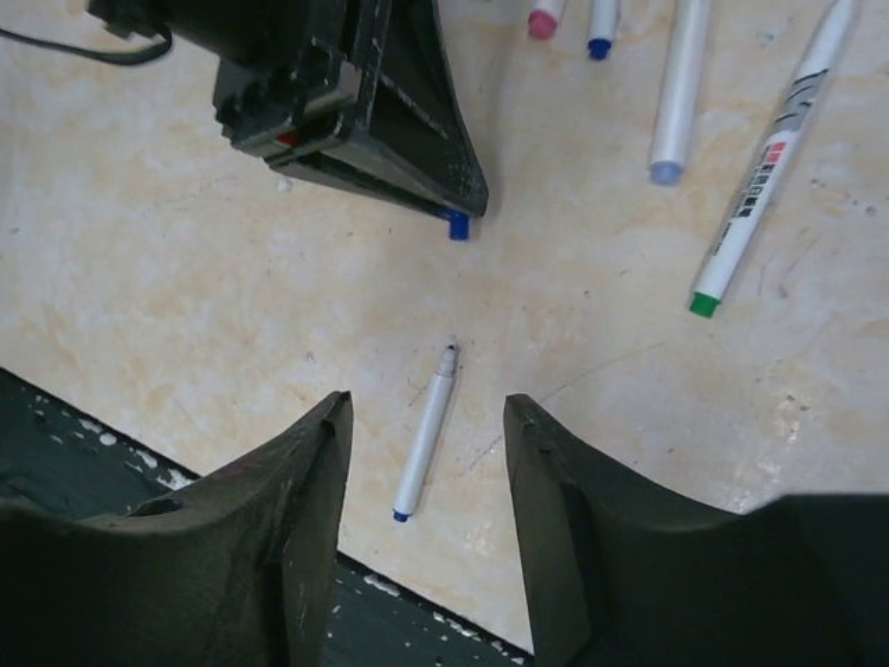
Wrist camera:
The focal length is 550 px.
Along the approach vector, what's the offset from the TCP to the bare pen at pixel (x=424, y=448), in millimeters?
~40 mm.
